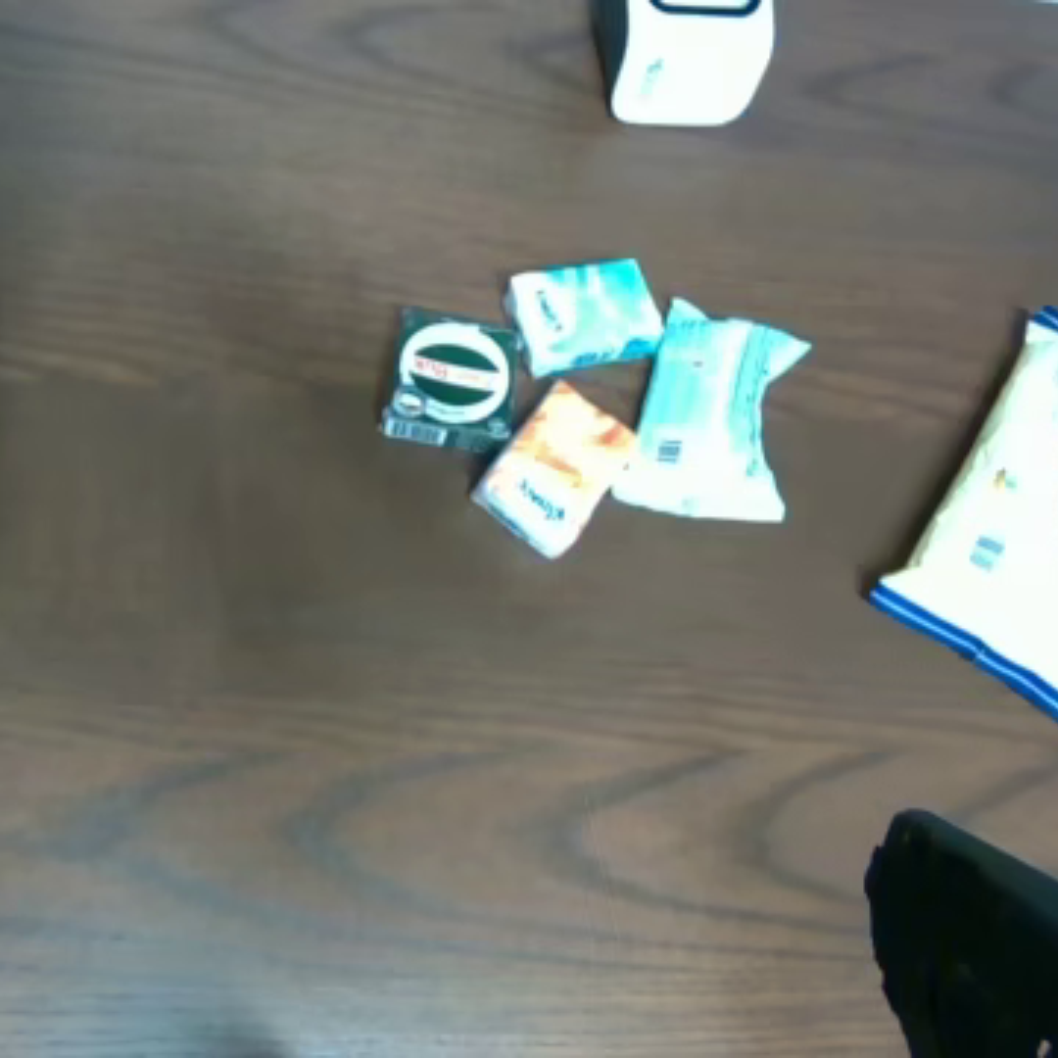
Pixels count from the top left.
**Question:** Hey, how wide's the teal packet at pixel (586, 312)?
**Answer:** around 0.073 metres

